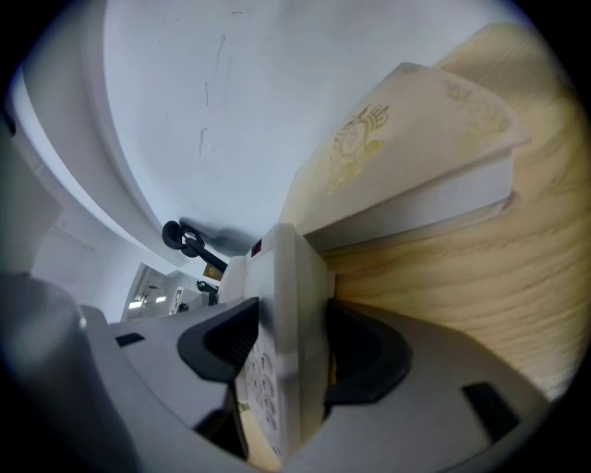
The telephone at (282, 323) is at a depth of 7.1 centimetres.
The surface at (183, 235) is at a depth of 60.8 centimetres.
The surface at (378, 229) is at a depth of 8.6 centimetres.
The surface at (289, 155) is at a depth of 24.5 centimetres.
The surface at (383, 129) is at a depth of 7.2 centimetres.
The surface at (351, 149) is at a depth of 10.1 centimetres.
